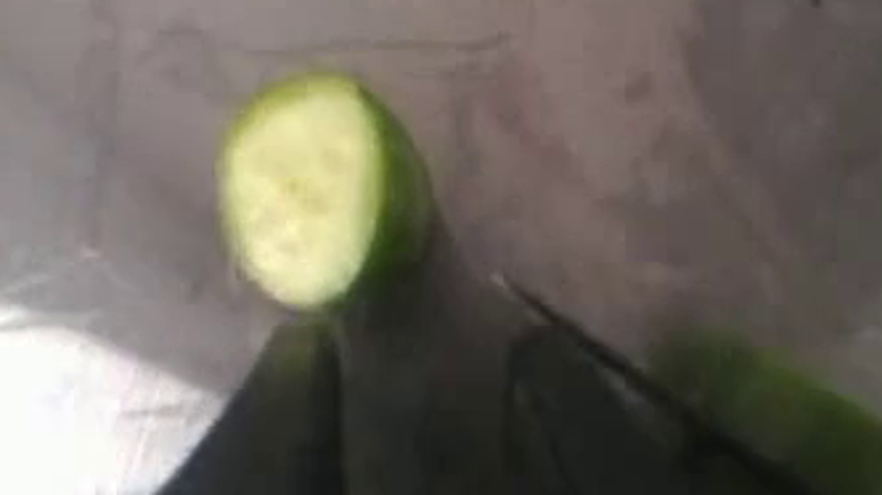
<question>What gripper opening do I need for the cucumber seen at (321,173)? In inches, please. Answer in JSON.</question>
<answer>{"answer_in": 0.8}</answer>
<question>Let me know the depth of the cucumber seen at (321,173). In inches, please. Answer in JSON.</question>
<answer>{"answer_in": 4.8}</answer>
